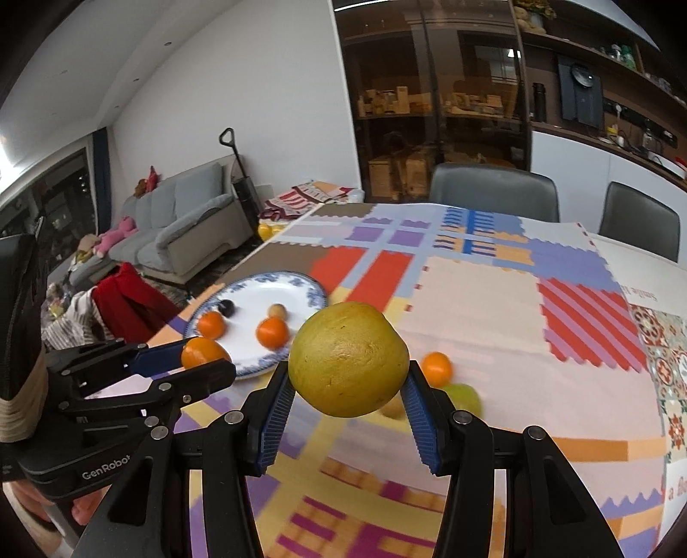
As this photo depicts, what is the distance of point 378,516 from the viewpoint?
15.3 centimetres

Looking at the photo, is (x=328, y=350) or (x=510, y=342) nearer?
(x=328, y=350)

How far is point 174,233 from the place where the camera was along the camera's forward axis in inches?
58.71

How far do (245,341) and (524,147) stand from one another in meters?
1.286

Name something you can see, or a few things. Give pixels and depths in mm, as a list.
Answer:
- red garment [129,300]: 463 mm
- large yellow-green pear [348,365]: 87 mm
- sofa [189,227]: 1607 mm

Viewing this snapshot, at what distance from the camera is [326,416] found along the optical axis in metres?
0.235

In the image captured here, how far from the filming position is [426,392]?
8.7 cm

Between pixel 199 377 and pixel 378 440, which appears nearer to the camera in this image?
pixel 199 377

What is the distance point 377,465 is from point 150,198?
143.11 inches

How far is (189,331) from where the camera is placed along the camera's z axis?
1.118 ft

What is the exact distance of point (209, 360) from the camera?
5.76 inches

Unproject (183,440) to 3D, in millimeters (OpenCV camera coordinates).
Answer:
(-51, 45, 62)

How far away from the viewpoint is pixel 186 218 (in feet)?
5.171

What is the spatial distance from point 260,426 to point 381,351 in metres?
0.047

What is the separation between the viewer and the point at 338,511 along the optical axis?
160 mm

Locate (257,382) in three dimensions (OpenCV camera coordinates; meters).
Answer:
(-0.102, 0.097, 0.275)

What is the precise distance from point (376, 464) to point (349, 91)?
1.408m

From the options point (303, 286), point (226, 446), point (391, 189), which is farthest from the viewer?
point (391, 189)
